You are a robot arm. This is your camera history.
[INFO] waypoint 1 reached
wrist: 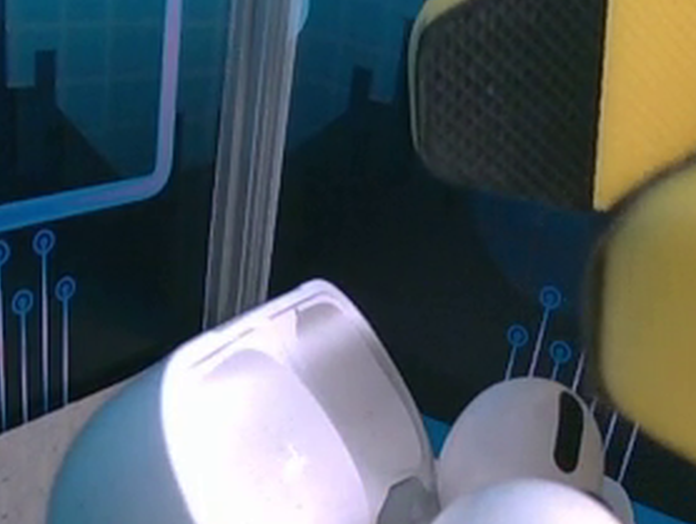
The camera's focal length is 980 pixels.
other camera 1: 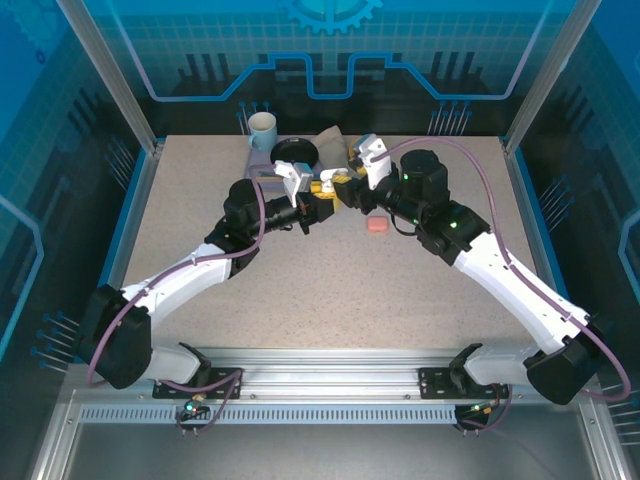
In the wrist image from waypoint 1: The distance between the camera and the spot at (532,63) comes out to 97mm.
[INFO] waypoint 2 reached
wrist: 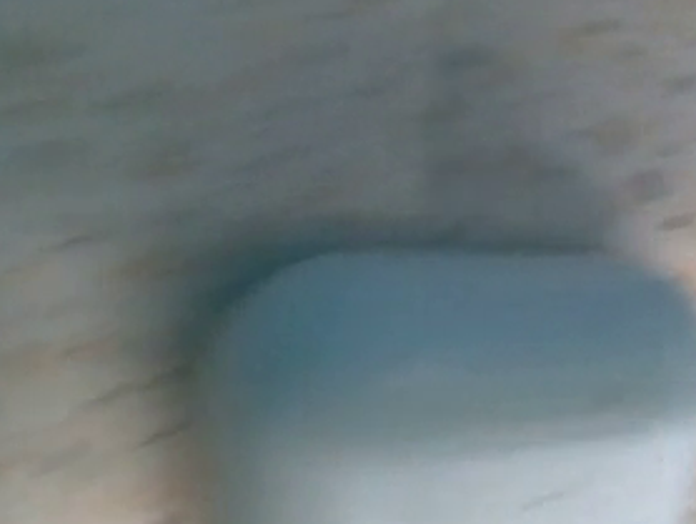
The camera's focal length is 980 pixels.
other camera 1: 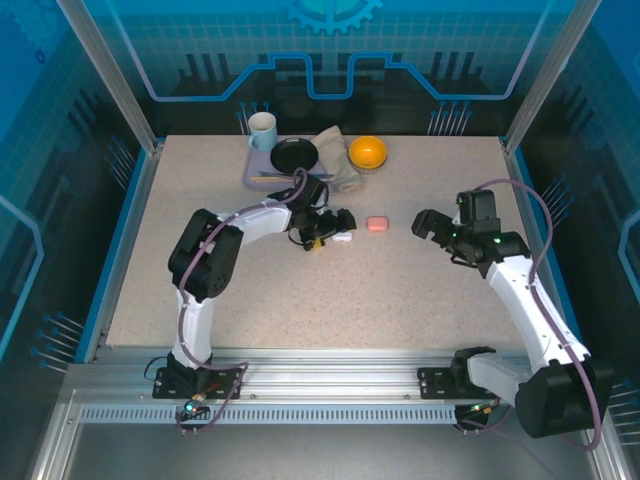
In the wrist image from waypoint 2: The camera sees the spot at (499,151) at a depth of 109mm.
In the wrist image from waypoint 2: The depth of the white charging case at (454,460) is 88mm.
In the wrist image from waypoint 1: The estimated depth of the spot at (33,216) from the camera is 684mm.
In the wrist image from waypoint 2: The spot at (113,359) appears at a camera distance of 94mm.
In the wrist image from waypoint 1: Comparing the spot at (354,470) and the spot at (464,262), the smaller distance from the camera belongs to the spot at (354,470).
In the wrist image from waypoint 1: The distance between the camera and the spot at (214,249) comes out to 846mm.
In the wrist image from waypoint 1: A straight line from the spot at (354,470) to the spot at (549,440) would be 21mm long.
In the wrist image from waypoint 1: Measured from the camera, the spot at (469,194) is 746mm away.
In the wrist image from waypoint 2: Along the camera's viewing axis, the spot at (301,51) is 97mm out.
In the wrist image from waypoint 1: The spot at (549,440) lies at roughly 79mm from the camera.
